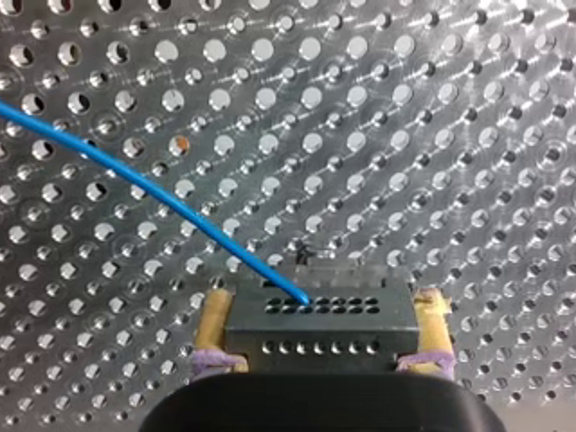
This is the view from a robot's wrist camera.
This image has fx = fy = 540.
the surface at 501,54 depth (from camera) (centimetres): 23.0
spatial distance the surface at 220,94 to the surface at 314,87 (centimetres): 4.0
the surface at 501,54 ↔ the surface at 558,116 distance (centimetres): 4.0
